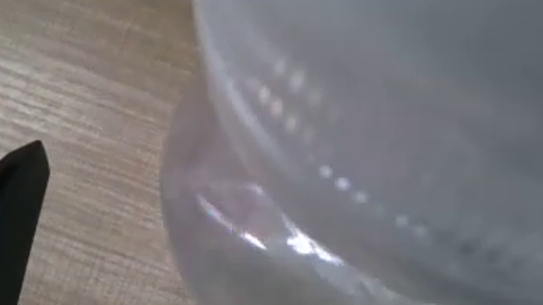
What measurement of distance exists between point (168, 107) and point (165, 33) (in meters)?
0.036

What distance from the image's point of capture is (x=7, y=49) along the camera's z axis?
22.1 centimetres

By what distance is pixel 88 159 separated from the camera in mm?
212

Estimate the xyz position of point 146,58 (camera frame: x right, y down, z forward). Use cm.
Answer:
(-5.7, -4.2, 23.0)

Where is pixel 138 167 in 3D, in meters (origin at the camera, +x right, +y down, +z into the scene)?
(-0.057, 0.006, 0.215)

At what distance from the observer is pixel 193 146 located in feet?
0.728

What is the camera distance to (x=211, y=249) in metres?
0.208

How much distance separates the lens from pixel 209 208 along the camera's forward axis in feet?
0.694

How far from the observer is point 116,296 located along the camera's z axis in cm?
19.8

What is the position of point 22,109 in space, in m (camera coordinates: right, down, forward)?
(-0.109, -0.019, 0.214)

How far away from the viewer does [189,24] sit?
0.236 meters

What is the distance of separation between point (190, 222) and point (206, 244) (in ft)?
0.038

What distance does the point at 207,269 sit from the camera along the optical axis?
0.682 ft

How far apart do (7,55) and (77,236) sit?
0.090m

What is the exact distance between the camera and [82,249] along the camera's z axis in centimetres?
20.1

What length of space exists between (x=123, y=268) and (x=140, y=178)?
0.038 metres
